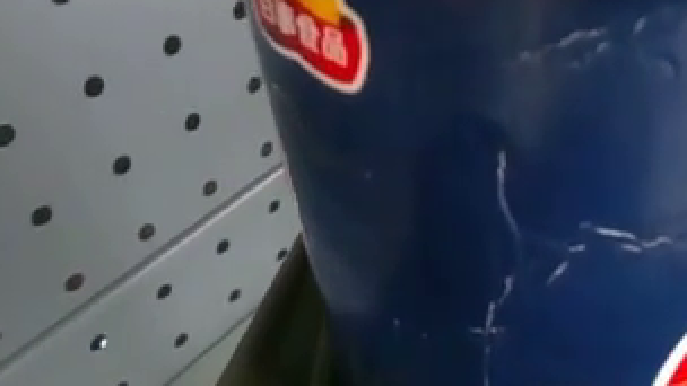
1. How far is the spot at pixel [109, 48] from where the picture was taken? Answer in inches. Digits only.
9.0
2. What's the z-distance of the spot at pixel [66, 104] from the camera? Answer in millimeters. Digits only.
226
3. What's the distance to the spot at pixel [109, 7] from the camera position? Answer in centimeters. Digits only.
22.6
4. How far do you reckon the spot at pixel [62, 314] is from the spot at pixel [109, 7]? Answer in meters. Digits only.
0.095
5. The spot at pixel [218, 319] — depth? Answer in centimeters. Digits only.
28.2
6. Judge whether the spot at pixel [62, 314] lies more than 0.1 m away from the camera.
yes
